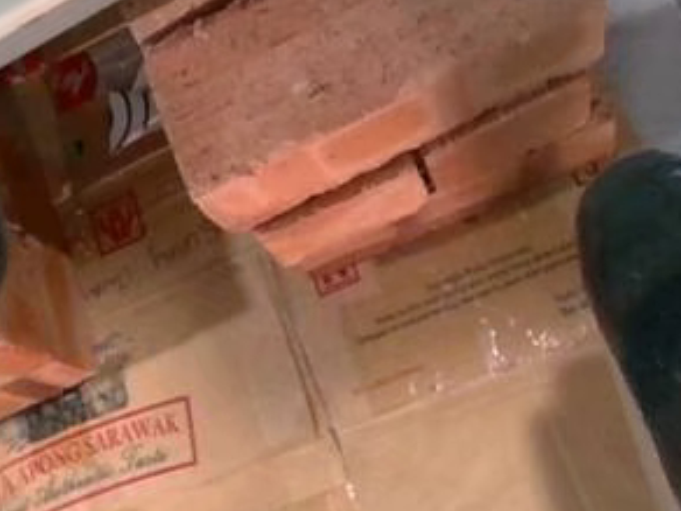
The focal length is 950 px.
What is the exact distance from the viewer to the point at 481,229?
606 millimetres

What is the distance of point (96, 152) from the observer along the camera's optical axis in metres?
0.690

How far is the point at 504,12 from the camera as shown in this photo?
1.380ft

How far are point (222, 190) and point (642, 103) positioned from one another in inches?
11.84

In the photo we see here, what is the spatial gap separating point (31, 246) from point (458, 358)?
287mm

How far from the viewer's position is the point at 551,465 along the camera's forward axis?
56.5 centimetres

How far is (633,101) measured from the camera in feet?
1.989

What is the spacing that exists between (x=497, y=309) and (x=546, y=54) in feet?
0.647

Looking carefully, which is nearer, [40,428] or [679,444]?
[679,444]

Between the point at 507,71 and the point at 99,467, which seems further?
the point at 99,467

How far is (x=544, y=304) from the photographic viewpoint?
587mm

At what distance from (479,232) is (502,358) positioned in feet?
0.260

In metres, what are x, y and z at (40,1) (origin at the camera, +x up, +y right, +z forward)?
(0.123, -0.145, 0.434)

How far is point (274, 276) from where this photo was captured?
2.086 ft

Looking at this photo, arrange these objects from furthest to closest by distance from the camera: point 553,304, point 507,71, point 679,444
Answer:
1. point 553,304
2. point 507,71
3. point 679,444

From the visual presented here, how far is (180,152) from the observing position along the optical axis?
44.4cm

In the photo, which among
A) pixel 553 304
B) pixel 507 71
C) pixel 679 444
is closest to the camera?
pixel 679 444

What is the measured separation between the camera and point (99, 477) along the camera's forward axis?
0.627 m

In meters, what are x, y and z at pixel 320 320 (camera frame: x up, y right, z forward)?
(-0.042, -0.014, 0.619)

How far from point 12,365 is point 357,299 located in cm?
22.1

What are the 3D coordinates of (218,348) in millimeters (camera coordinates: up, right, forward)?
(-62, -83, 632)

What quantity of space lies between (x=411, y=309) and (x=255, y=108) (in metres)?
0.212

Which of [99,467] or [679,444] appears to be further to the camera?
[99,467]
